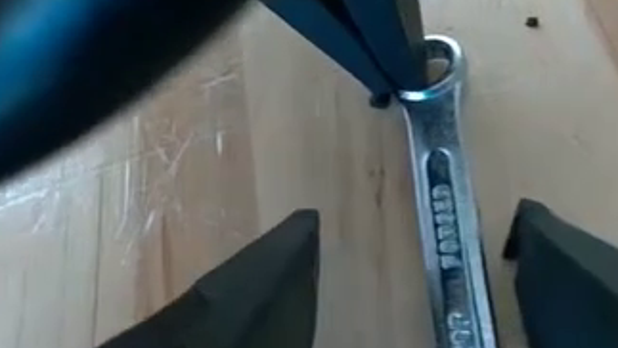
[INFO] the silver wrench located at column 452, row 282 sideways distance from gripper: 0.3 cm right
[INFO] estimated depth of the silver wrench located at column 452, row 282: 9.8 cm
